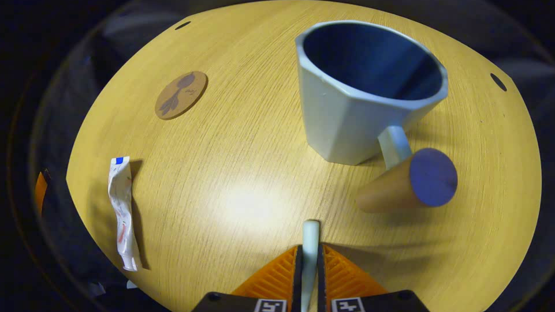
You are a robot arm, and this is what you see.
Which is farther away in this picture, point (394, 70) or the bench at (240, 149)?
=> The bench at (240, 149)
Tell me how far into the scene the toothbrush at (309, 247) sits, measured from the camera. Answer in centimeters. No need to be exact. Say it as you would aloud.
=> Eleven centimetres
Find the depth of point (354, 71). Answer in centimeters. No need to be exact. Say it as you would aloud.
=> Eleven centimetres
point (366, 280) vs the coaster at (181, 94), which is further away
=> The coaster at (181, 94)
